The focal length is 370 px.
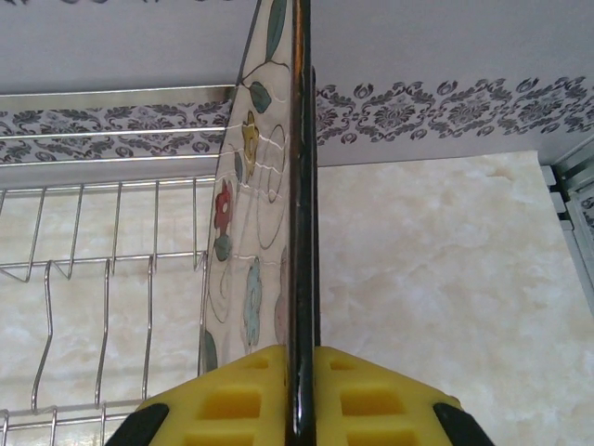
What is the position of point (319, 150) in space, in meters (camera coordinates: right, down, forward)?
(0.019, -0.065, 0.311)

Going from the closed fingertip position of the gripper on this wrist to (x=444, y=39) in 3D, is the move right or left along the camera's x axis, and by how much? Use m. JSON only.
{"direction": "right", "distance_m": 0.085}

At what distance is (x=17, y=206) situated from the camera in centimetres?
30.4

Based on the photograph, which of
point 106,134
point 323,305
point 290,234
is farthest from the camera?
point 323,305

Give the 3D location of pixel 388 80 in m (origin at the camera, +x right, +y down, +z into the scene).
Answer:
(0.060, -0.097, 0.240)

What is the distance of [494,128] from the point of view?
307mm

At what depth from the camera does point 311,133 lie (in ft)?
0.238

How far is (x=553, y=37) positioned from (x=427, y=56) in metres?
0.075

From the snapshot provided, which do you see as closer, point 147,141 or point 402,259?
point 147,141

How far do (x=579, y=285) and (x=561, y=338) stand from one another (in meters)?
0.052

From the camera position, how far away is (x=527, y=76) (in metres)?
0.250

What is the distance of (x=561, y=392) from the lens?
0.932 ft

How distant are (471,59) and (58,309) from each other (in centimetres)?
34.6

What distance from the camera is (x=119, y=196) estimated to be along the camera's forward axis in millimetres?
310

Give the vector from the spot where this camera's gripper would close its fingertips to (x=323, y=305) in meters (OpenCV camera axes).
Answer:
(0.021, 0.028, 0.202)

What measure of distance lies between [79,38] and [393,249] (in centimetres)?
26.1

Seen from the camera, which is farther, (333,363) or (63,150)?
(63,150)

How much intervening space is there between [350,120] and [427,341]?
0.185m

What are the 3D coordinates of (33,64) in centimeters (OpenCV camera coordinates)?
(-14.4, -8.9, 19.7)

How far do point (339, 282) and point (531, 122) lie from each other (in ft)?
0.691

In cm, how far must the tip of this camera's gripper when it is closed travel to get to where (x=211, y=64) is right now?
18.2

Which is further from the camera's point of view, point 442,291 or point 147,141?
point 442,291

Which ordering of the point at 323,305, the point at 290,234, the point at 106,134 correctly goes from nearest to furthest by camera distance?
the point at 290,234 → the point at 106,134 → the point at 323,305

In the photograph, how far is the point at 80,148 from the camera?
27.0 cm

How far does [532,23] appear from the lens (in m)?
0.207

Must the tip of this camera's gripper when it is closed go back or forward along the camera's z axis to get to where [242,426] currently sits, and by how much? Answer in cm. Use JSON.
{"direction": "back", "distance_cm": 3.5}

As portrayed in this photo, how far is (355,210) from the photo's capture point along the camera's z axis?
32.4 cm
